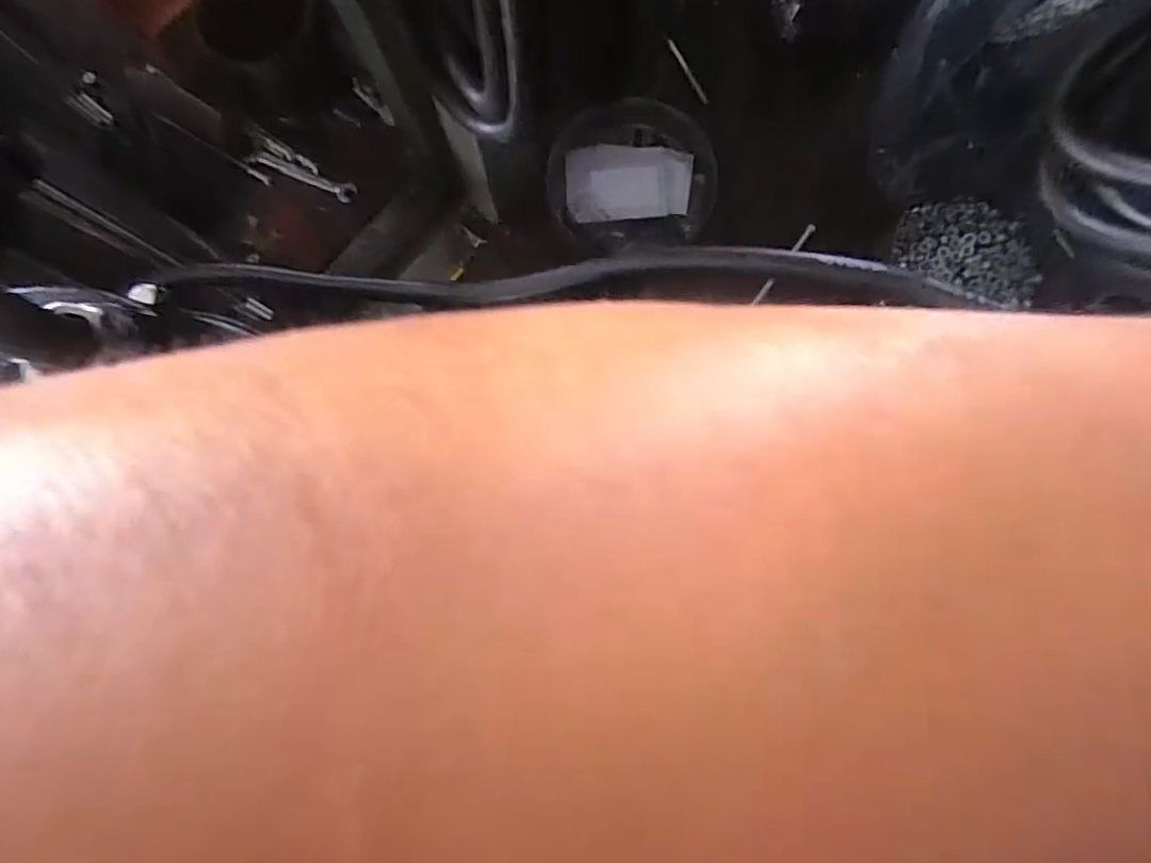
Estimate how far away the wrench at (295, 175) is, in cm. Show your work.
Edges: (253, 155), (353, 196)
Actual span across the view ≈ 9.4 cm
Apparent span = √((353 - 253)² + (196 - 155)²) = 108 px
Focal length ≈ 610 px
Depth = focal length × actual span / apparent span = 610 × 9.4 / 108 = 53.1 cm
